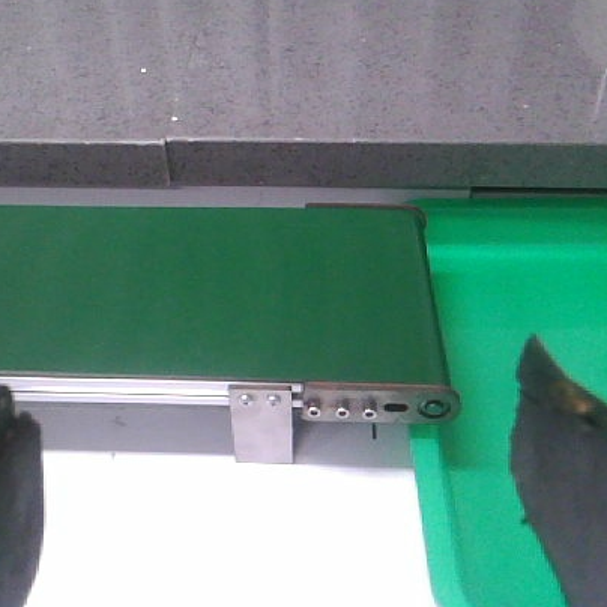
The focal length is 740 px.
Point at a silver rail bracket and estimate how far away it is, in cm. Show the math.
Pixel: (262, 407)
Endpoints: (232, 424), (292, 424)
Size in the image = 292 - 232 = 60 px
Actual size: about 3.3 cm
Depth = focal length * actual size / size in the image = 740 * 3.3 / 60 = 40.7 cm
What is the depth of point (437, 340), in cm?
40.8
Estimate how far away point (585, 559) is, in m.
0.09
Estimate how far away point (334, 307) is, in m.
0.43
